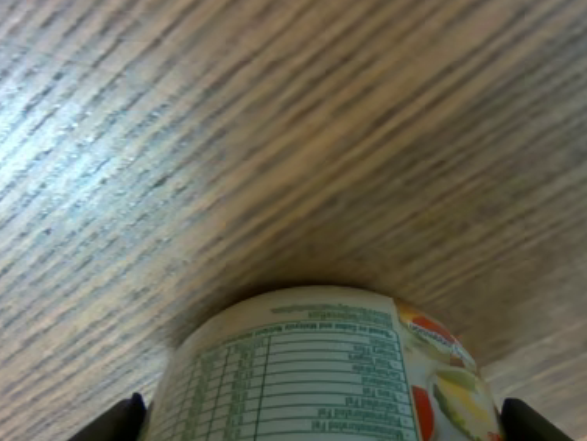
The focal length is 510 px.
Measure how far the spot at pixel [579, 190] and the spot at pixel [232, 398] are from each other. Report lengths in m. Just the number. 0.067
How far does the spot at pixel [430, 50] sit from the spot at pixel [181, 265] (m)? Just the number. 0.058
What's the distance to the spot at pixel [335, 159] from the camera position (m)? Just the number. 0.085
